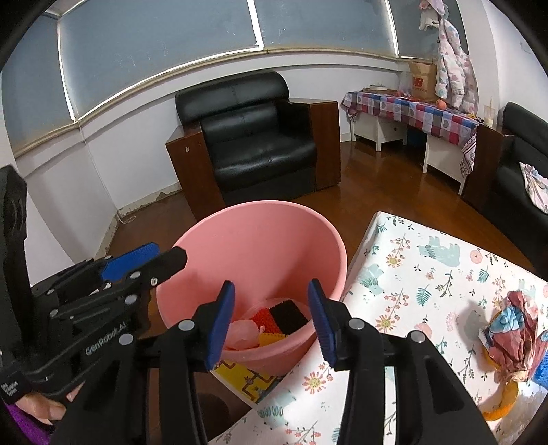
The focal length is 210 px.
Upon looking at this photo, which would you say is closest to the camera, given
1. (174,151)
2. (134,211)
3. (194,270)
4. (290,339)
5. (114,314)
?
(114,314)

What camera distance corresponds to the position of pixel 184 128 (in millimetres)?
1064

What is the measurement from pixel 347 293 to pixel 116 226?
6.061ft

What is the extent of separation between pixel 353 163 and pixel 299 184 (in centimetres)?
66.1

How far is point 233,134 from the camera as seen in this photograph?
1.253 metres

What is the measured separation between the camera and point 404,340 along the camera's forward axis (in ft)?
0.218

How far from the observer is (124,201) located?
1.517 meters

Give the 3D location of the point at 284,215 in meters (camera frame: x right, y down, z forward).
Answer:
(0.016, -0.025, 0.304)

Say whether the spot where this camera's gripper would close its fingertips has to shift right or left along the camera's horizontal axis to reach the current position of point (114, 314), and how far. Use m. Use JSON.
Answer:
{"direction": "left", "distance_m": 0.075}

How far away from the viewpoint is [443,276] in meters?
0.194

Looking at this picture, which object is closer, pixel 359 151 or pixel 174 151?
pixel 174 151

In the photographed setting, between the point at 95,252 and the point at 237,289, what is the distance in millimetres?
1347

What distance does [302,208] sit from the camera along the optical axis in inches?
10.94

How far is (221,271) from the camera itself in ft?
1.122

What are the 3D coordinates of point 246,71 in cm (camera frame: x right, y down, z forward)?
(-20.3, -121.4, 123.3)

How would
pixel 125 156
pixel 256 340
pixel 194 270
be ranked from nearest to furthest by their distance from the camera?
pixel 194 270, pixel 256 340, pixel 125 156

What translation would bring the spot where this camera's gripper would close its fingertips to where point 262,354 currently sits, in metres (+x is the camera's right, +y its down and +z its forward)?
(-0.009, 0.062, 0.022)

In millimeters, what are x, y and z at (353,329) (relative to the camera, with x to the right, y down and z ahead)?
(32, 38, 74)

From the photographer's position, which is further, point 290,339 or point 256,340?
point 256,340

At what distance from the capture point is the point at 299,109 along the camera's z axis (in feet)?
3.333

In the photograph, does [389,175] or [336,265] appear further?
[389,175]

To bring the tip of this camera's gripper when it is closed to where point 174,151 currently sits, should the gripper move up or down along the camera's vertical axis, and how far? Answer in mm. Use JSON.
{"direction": "up", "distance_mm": 406}

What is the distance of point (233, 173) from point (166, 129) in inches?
34.34

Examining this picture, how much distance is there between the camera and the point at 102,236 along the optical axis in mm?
1206

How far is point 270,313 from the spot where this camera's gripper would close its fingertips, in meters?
0.278

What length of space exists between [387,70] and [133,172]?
268.2cm

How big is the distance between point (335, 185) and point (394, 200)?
1.283 ft
